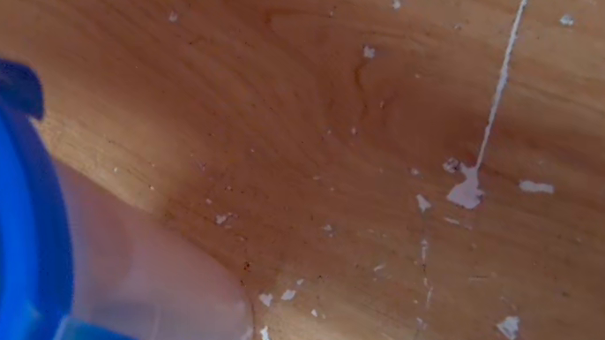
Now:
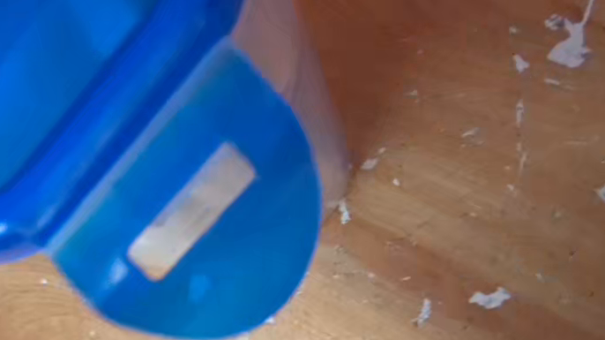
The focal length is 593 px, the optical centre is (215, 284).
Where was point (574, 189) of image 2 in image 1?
[477, 323]
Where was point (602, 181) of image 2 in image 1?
[502, 316]
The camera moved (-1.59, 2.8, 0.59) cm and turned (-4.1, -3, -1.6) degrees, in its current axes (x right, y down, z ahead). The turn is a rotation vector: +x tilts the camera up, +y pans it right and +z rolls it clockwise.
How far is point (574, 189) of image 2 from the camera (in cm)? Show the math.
In image 1: (477, 323)
Lens distortion: small, but non-square pixels can throw off triangulation
Estimated depth ≈ 18.3 cm
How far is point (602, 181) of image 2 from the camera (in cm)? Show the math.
In image 1: (502, 316)
Lens distortion: small, but non-square pixels can throw off triangulation
Estimated depth ≈ 18.0 cm
